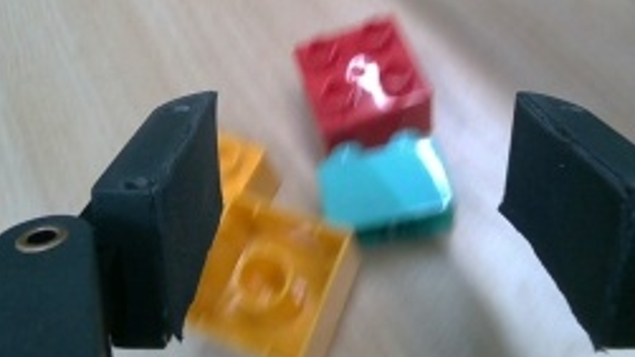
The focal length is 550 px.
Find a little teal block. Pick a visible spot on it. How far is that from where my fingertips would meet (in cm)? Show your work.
Where the fingertips would meet: pixel (362, 130), depth: about 11.2 cm
Little teal block: pixel (385, 191), depth: about 13.5 cm
Forward = object depth - fingertip depth = 13.5 - 11.2 = 2.3 cm
Right of the fingertips: about 0.7 cm
Down from the fingertips: about 1.6 cm
Total distance = sqrt(forward^2 + right^2 + down^2) = sqrt(2.3^2 + 0.7^2 + 1.6^2) = 2.9 cm
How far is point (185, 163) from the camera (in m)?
0.081
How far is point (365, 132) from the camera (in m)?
0.148
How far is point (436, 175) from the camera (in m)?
0.135
